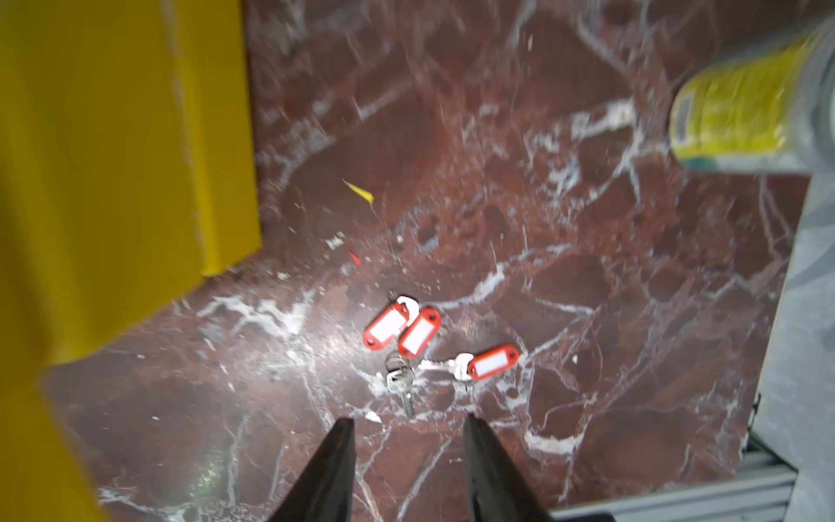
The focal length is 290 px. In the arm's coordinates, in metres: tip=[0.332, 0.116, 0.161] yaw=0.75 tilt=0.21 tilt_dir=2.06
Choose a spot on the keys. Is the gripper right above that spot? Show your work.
Keys: pixel (419, 334)
Spot straight below the gripper: (399, 276)
Error right in the image ≈ 0.017 m
Error up in the image ≈ -0.049 m
Image right, in the arm's axes = (cos(yaw), sin(yaw)) = (cos(0.75), sin(0.75)) = (0.732, 0.682)
Image up, in the arm's axes = (-sin(yaw), cos(yaw)) = (-0.682, 0.732)
Move = error right × image right + error up × image up = 0.017 × (0.732, 0.682) + (-0.049) × (-0.682, 0.732) = (0.046, -0.024) m
Target = tip + move = (0.332, 0.116) + (0.046, -0.024) = (0.378, 0.092) m
Distance to move = √(0.046² + (-0.024)²) = 0.052 m
Lined up (within 0.02 m)? 0.052 ≥ 0.02, so no
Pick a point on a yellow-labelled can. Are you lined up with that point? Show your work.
Yellow-labelled can: pixel (741, 117)
Spot straight below the gripper: (399, 276)
Error right in the image ≈ 0.214 m
Error up in the image ≈ 0.109 m
Image right, in the arm's axes = (cos(yaw), sin(yaw)) = (cos(0.75), sin(0.75)) = (0.732, 0.682)
Image up, in the arm's axes = (-sin(yaw), cos(yaw)) = (-0.682, 0.732)
Move = error right × image right + error up × image up = 0.214 × (0.732, 0.682) + 0.109 × (-0.682, 0.732) = (0.082, 0.226) m
Target = tip + move = (0.332, 0.116) + (0.082, 0.226) = (0.414, 0.342) m
Distance to move = √(0.082² + 0.226²) = 0.240 m
Lined up (within 0.02 m)? 0.240 ≥ 0.02, so no
